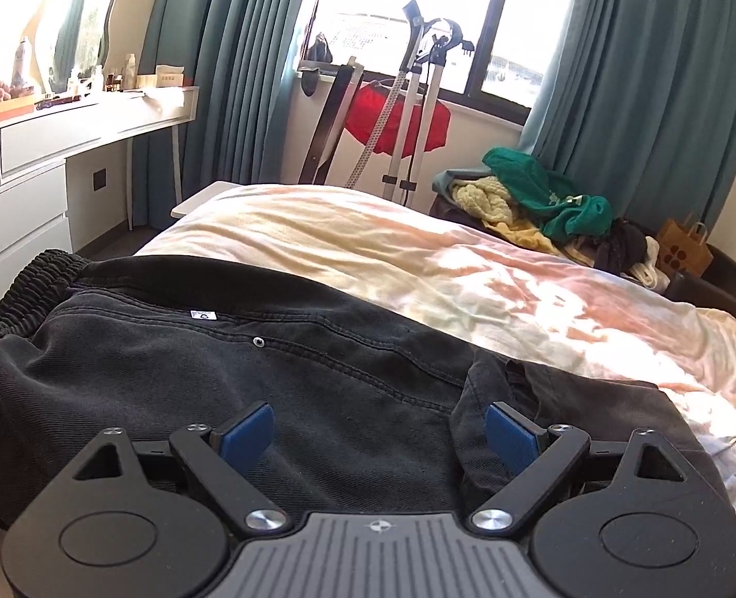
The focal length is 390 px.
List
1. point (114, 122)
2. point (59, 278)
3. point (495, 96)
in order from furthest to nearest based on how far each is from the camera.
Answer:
point (495, 96) → point (114, 122) → point (59, 278)

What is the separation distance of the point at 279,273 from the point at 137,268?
12.5cm

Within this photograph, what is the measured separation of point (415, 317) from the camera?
42.7 cm

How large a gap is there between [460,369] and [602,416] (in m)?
0.147

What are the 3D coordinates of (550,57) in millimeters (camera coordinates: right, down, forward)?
(789, -1077, 1321)

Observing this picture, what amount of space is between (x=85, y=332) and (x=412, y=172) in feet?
3.525

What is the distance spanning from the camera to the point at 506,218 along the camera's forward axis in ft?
4.575

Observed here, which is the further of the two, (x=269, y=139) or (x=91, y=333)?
(x=269, y=139)

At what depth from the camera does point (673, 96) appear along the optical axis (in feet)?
4.109

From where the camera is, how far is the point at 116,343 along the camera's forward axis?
0.665 ft

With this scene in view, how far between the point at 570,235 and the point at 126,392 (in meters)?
1.487

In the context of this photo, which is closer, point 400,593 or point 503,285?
point 400,593

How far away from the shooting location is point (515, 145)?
159.8 centimetres

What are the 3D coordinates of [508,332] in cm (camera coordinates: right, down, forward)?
(17.2, 4.0, 45.1)

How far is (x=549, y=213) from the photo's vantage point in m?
1.374

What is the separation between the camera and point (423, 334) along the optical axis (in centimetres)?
34.1

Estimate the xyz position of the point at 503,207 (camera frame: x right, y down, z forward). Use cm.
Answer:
(52.3, -36.0, 141.3)

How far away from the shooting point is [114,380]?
18.4 cm

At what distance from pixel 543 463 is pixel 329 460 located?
0.522 ft

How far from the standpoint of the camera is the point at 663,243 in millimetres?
1455

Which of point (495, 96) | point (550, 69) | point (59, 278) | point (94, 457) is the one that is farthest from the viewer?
point (495, 96)

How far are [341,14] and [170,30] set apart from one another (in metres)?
0.839

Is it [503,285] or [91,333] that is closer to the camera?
[91,333]
